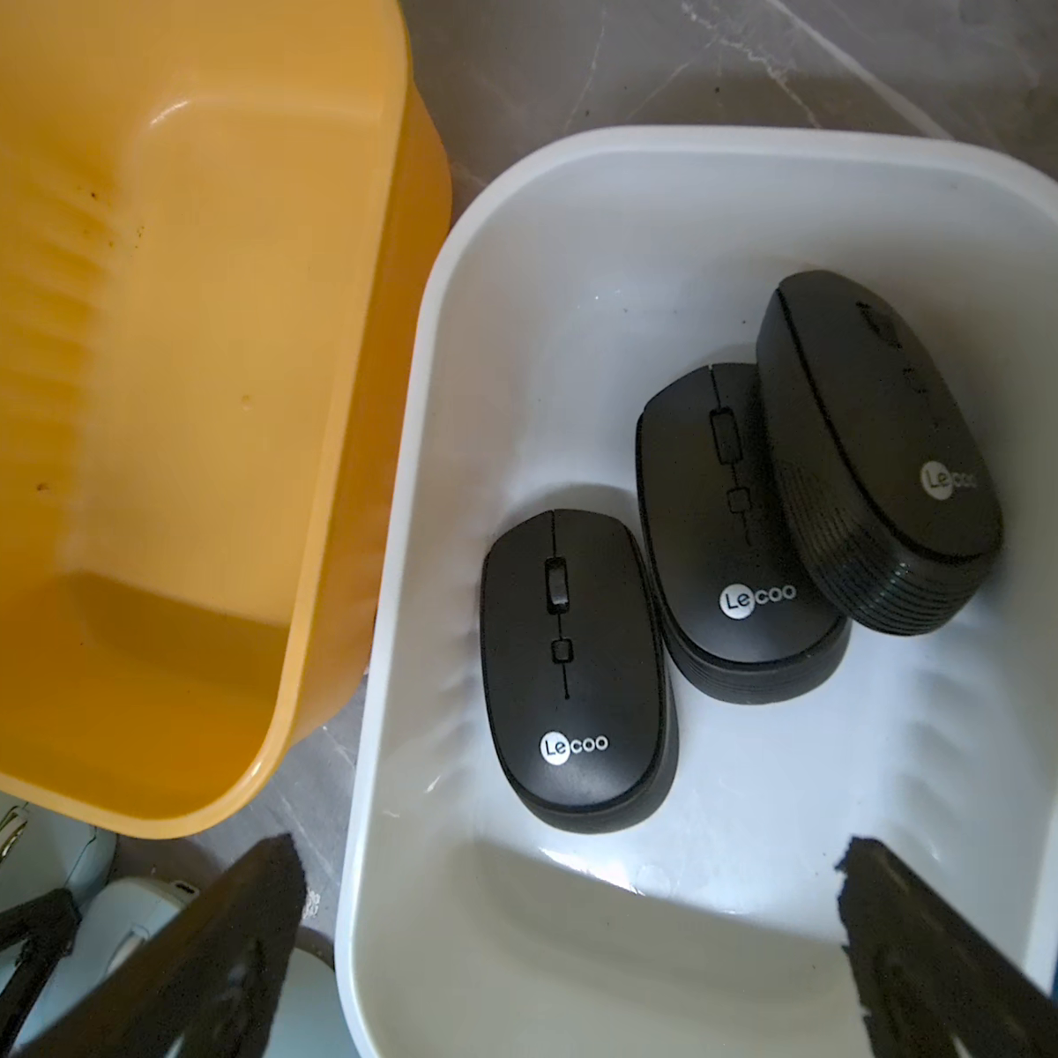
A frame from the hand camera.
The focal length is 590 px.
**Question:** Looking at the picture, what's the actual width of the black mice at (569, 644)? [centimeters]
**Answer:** 5.6cm

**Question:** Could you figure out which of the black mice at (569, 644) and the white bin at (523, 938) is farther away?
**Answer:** The white bin

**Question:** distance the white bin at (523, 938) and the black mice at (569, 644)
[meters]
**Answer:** 0.110m

